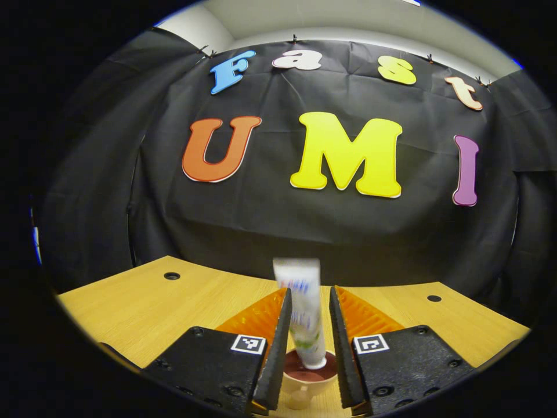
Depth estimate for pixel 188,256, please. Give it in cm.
Close to 60.6 cm.
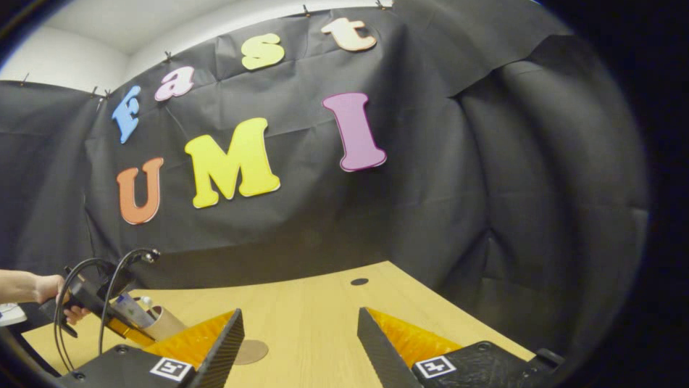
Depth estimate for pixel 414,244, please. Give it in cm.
Close to 72.9 cm.
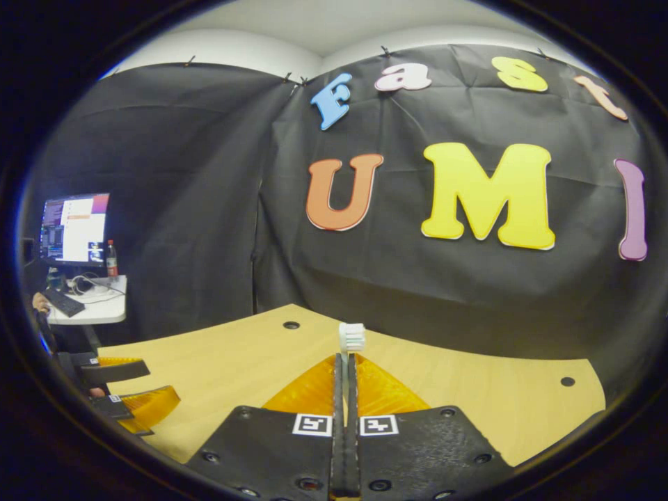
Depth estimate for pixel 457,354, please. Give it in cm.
Close to 47.8 cm.
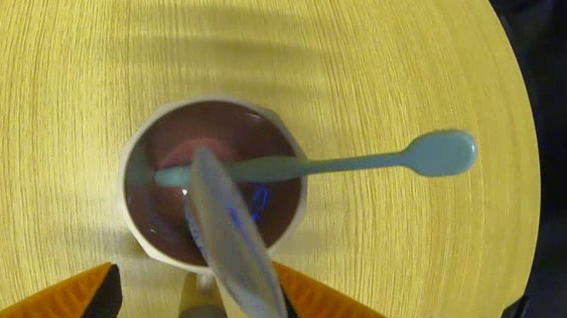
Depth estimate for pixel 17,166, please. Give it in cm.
Close to 19.2 cm.
